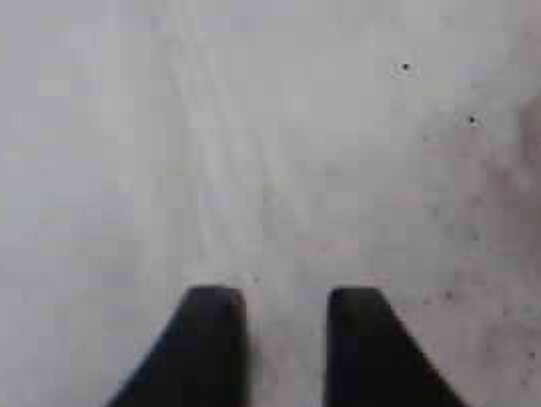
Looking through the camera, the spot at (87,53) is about 0.31 m away.
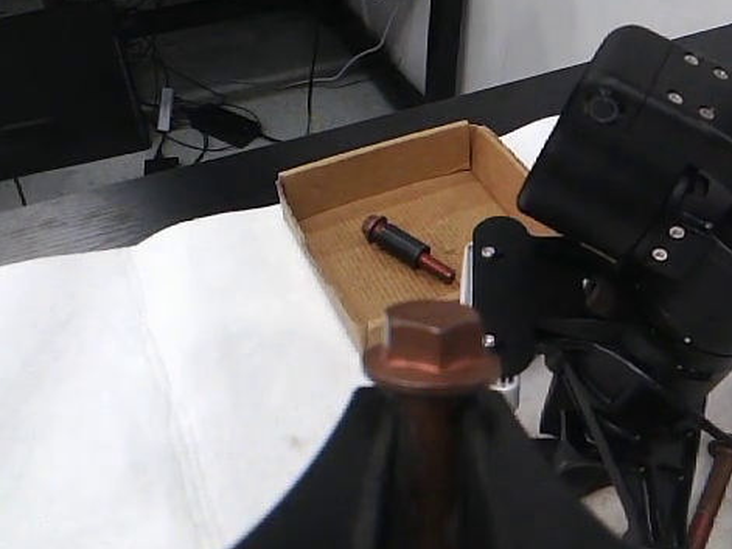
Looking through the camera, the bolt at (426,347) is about 0.10 m away.
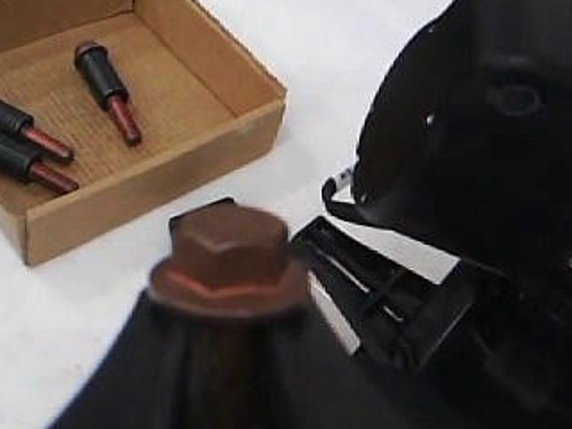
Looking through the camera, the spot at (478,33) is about 0.21 m away.
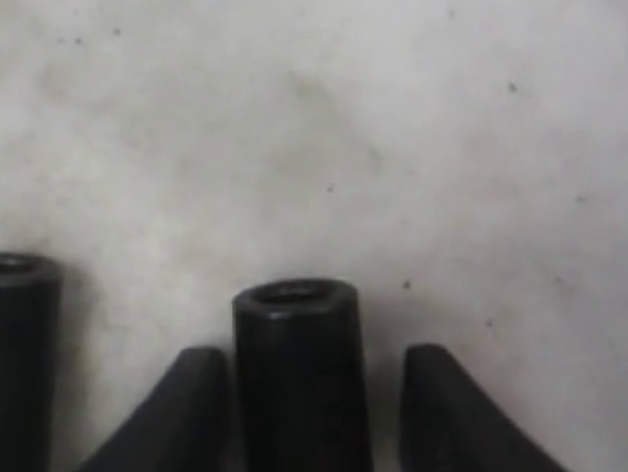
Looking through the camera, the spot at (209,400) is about 0.10 m away.
